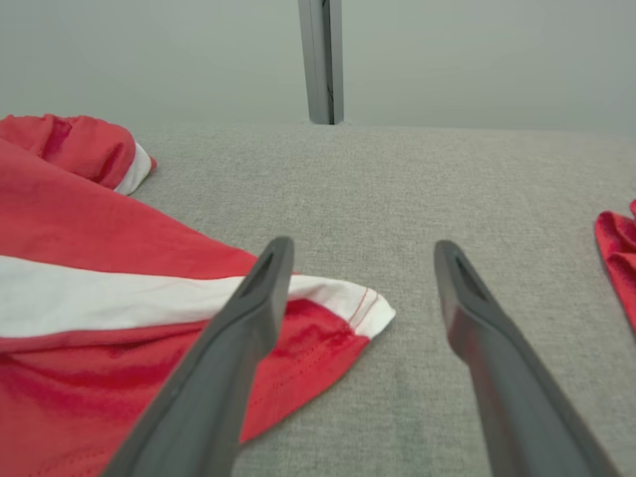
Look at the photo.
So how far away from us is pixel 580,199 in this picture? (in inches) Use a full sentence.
In this image, the depth of pixel 580,199 is roughly 8.9 in.
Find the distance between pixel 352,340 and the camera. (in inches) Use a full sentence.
The estimated depth of pixel 352,340 from the camera is 6.0 in.
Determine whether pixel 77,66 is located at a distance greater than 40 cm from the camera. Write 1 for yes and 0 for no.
1
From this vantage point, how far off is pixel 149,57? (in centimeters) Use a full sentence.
In this image, the depth of pixel 149,57 is roughly 64.0 cm.
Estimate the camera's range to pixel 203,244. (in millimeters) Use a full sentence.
From where the picture was taken, pixel 203,244 is about 188 mm away.
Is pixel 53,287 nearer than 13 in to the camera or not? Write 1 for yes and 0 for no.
1
